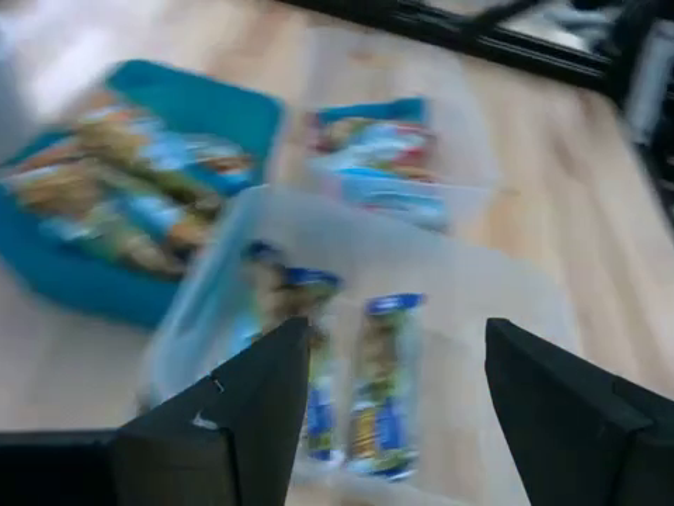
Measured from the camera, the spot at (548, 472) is 75 millimeters away.
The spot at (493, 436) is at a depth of 279 millimeters.
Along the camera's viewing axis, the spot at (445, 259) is 365 millimeters out.
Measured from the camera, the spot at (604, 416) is 60 millimeters away.
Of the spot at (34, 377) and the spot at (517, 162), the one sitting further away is the spot at (517, 162).
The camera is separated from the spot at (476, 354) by 314 millimeters.
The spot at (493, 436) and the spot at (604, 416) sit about 245 millimeters from each other.
